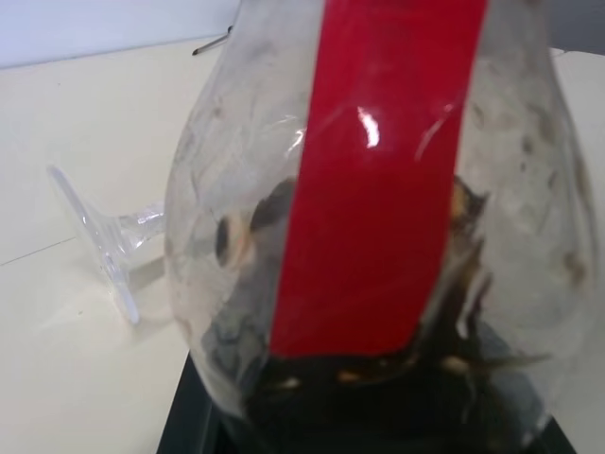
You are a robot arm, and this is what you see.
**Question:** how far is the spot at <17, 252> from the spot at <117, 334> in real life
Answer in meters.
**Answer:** 0.087 meters

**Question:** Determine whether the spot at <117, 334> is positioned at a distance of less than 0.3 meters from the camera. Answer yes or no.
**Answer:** Yes

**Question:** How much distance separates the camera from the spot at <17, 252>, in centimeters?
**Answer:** 19.4 centimeters

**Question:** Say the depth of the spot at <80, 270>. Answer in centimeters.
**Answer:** 18.5 centimeters

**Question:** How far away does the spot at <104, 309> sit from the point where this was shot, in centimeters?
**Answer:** 16.8 centimeters

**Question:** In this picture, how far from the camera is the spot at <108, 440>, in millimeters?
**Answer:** 125 millimeters

